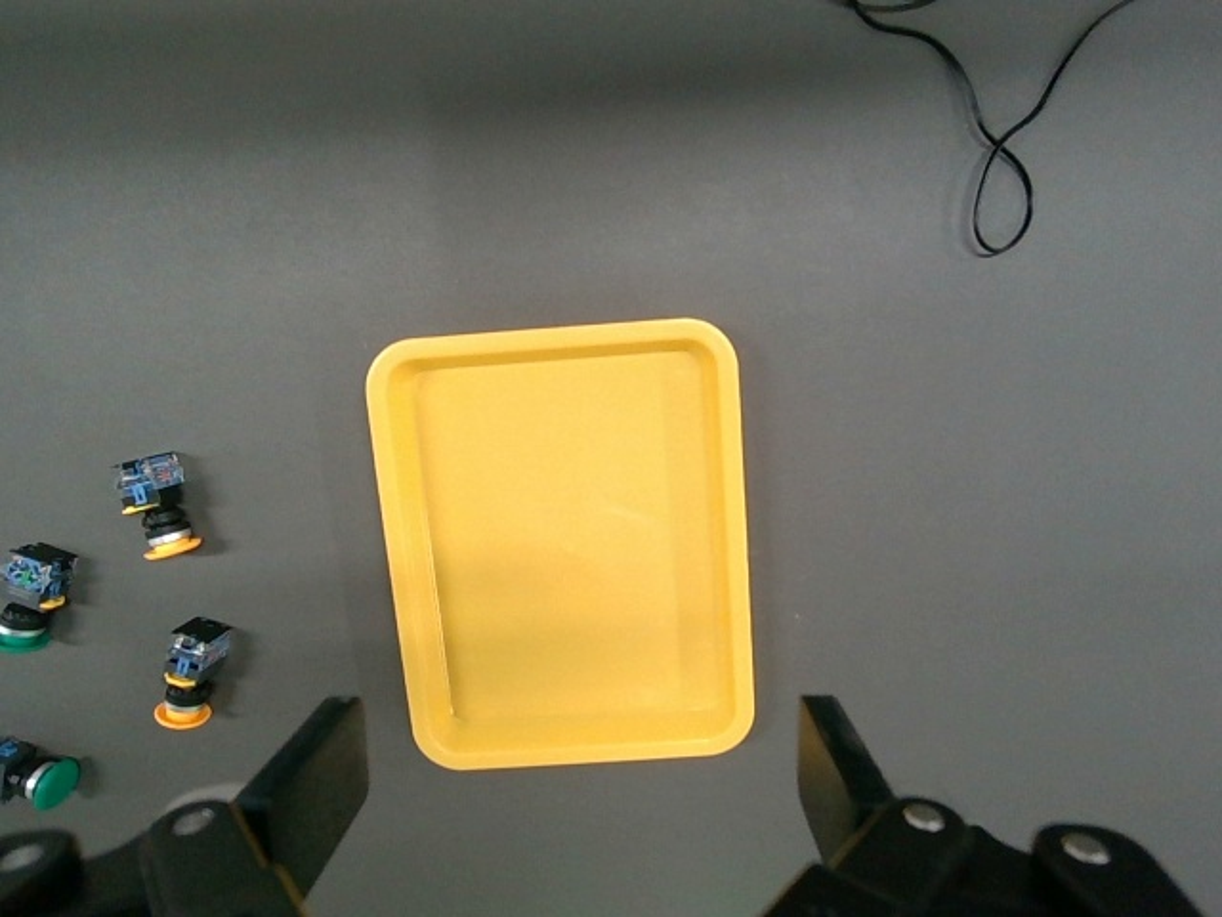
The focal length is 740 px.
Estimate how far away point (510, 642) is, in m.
0.589
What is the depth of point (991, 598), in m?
0.575
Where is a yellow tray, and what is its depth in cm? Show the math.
Position in the image: (558, 463)
Edge pixels: (548, 328), (580, 761)
Size in pixels = √((580 - 548)² + (761 - 328)²) = 434 px
True size ≈ 33.2 cm
Distance from the camera = focal length × true size / size in pixels = 740 × 33.2 / 434 = 56.6 cm
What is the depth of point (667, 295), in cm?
54.2
